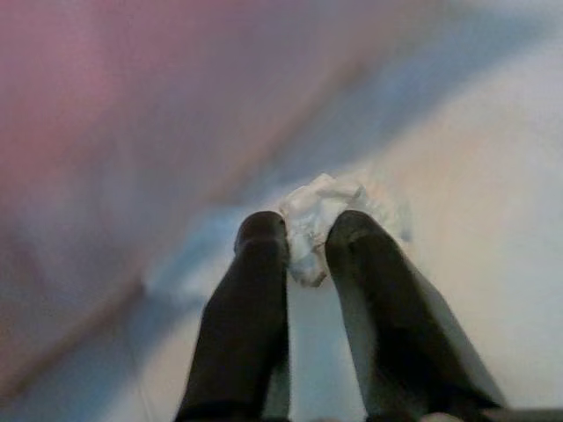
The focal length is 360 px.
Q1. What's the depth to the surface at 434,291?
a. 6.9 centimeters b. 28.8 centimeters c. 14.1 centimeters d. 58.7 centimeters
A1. a. 6.9 centimeters

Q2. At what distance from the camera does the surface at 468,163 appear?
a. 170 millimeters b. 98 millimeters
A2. a. 170 millimeters

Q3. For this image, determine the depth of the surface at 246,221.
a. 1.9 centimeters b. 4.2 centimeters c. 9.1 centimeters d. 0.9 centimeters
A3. c. 9.1 centimeters

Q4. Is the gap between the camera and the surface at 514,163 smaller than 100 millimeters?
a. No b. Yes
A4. a. No

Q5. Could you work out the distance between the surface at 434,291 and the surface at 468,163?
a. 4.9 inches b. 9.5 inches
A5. a. 4.9 inches

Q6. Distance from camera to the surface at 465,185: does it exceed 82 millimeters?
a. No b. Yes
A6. b. Yes

